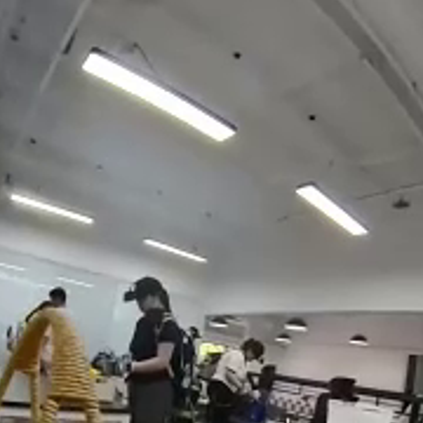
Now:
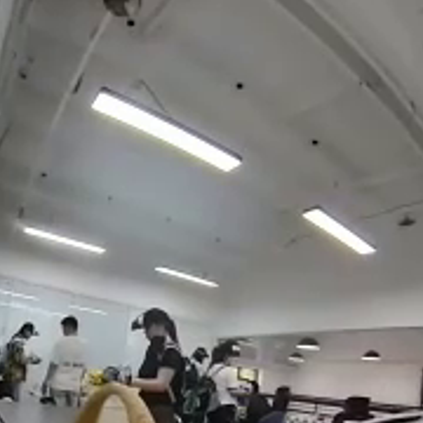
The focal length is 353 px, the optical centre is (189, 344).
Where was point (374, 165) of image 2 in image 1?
[371, 145]
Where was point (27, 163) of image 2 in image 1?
[15, 127]
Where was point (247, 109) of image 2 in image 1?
[244, 79]
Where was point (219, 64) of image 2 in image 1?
[217, 31]
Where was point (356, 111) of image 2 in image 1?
[355, 88]
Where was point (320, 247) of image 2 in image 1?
[312, 226]
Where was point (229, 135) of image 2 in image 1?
[223, 104]
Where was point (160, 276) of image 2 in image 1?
[150, 249]
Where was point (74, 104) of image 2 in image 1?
[64, 65]
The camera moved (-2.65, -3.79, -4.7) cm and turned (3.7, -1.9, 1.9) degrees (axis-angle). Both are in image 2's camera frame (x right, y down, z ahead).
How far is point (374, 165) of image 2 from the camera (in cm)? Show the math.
Match in image 1: (371, 145)
Lens distortion: too large to triangulate
Depth ≈ 324.3 cm
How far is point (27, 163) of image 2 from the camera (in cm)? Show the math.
Match in image 1: (15, 127)
Lens distortion: too large to triangulate
Depth ≈ 405.8 cm
